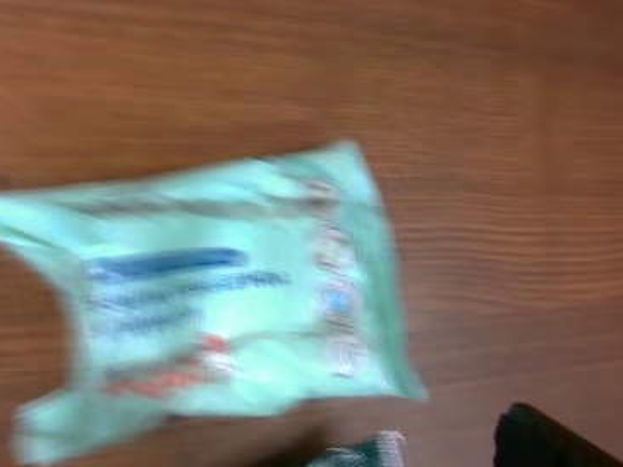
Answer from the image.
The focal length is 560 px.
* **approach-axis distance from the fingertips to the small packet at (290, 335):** 0.06m
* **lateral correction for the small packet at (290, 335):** right
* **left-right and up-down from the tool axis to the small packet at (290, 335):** 0.01m right, then 0.02m down
